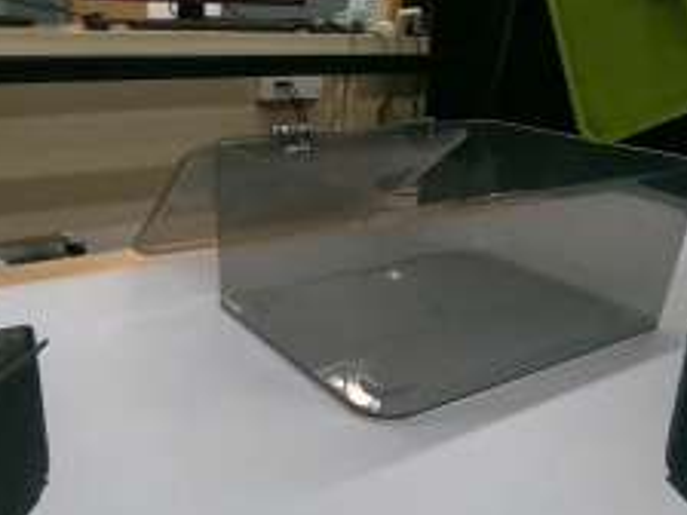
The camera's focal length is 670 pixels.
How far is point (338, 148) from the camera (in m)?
0.432
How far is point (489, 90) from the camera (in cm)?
150.7
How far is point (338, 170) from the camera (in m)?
0.439
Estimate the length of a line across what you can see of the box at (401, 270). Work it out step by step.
Physical size ≈ 25.9 cm
Edge pixels: (218, 282), (677, 254)
Size in pixels = sqrt((677 - 218)^2 + (282 - 254)^2) = 460 px
